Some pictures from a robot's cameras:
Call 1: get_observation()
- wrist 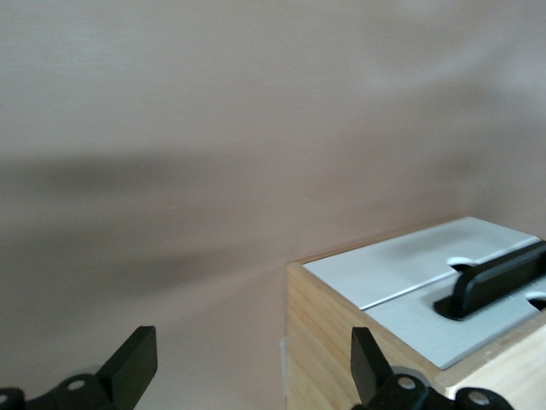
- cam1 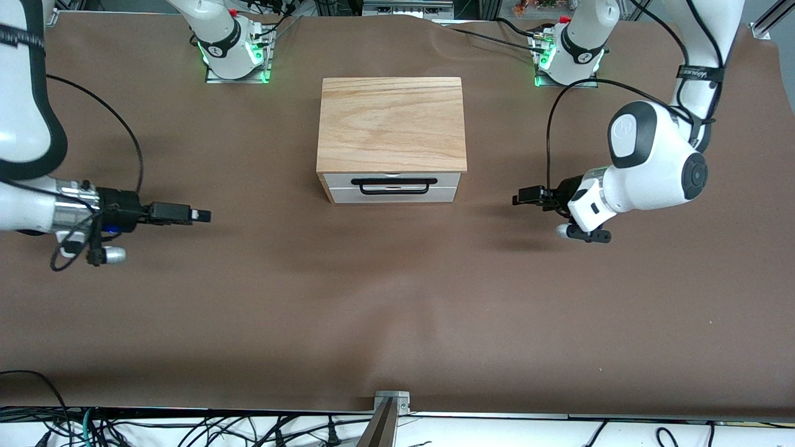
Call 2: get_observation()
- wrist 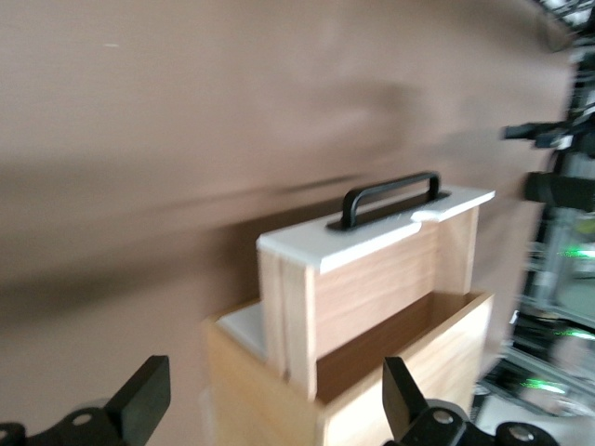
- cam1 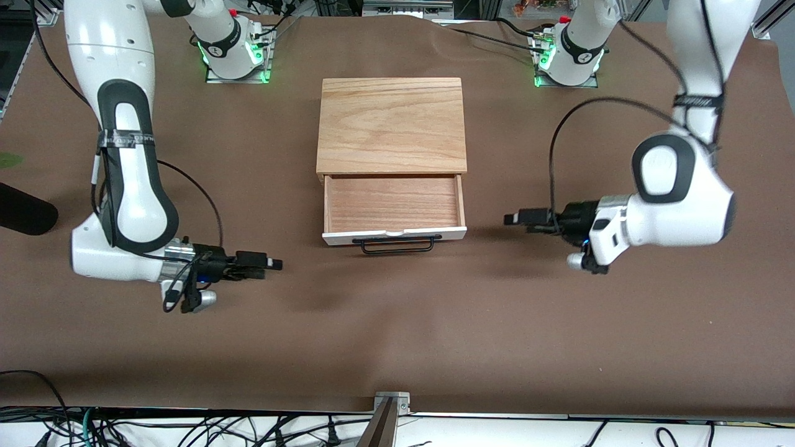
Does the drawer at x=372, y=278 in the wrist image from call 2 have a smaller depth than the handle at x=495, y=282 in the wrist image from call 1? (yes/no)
no

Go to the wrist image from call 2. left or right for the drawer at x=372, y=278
right

